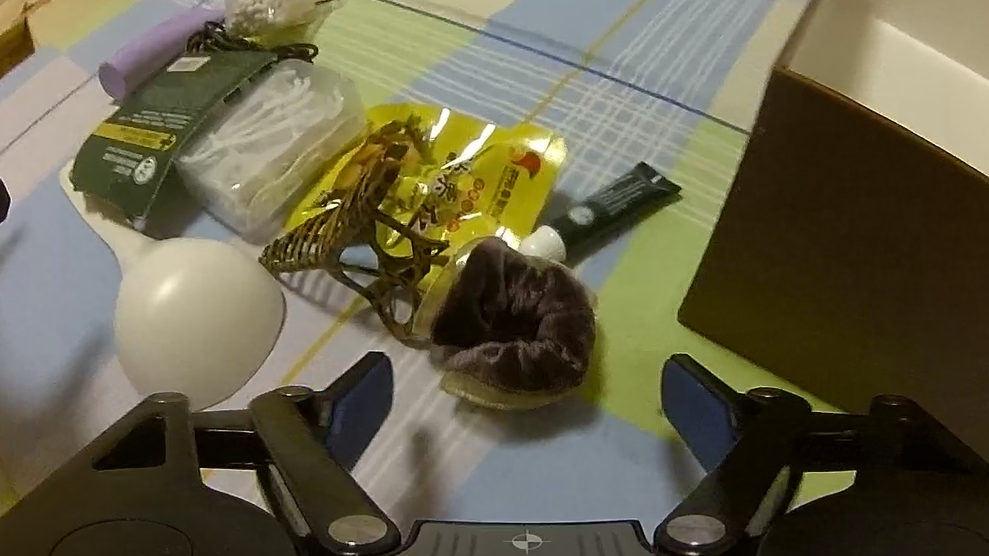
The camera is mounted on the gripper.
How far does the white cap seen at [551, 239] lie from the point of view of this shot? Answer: 21.9cm or so.
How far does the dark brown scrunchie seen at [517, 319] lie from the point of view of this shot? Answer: 17.8cm or so.
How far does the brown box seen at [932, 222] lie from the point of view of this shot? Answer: 11.8cm or so.
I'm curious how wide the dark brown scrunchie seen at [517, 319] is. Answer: I'd say 4.7cm.
